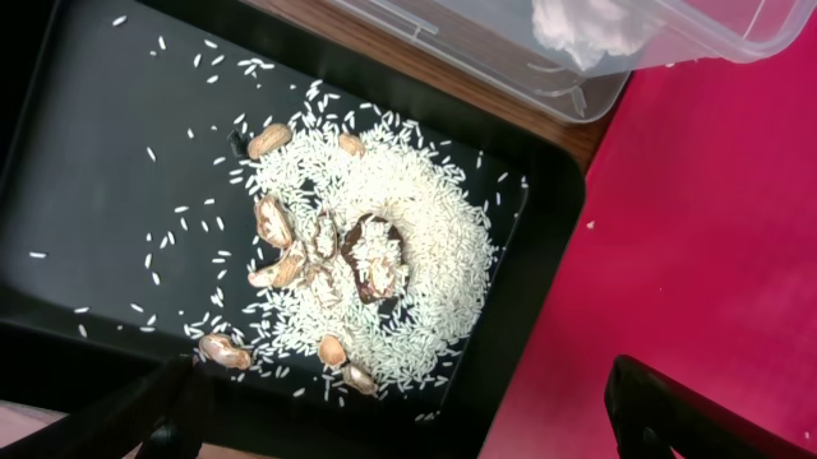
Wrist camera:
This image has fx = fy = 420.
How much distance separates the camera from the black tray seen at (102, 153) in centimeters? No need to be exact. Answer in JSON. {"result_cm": 19}
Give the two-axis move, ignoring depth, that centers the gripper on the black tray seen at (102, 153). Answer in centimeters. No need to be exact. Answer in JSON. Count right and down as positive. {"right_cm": -14, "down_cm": -2}
